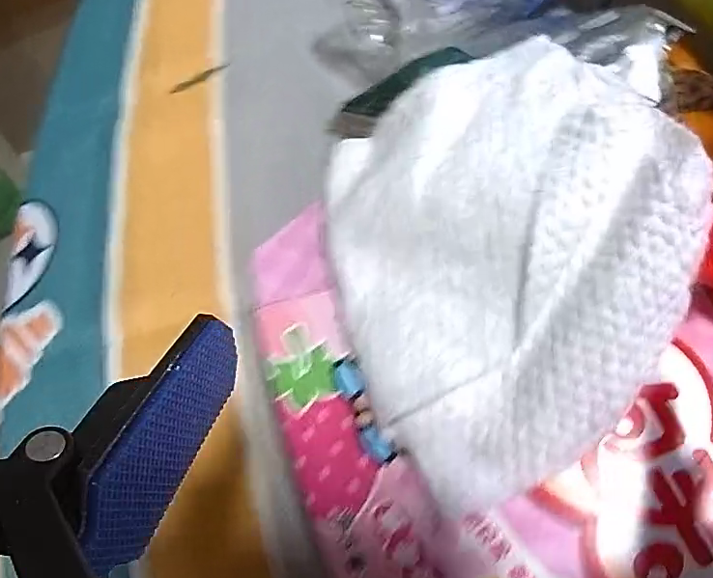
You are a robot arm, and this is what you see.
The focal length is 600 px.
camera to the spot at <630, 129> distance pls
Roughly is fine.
Around 12 centimeters
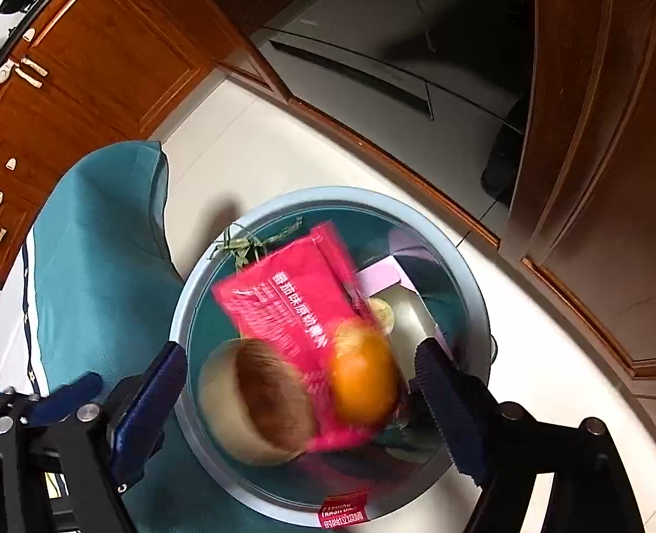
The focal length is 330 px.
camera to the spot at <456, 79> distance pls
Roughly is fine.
Around 26 centimeters
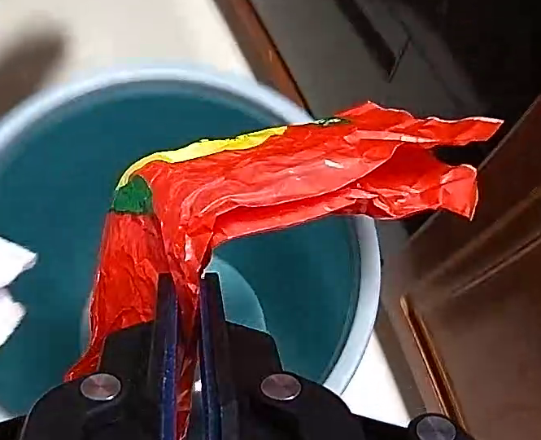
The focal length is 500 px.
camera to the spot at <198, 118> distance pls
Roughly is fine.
Around 31 centimeters
